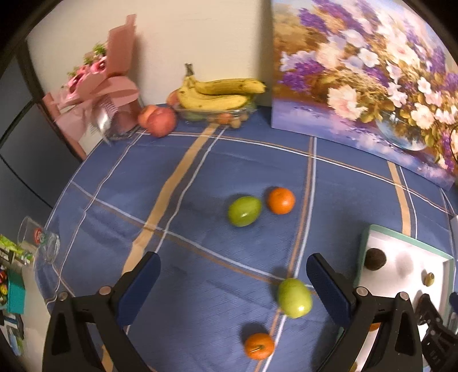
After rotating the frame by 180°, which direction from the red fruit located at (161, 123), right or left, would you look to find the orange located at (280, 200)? left
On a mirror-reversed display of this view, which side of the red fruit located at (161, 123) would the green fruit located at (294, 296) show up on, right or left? left
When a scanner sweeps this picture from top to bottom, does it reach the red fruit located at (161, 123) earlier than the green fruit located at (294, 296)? yes
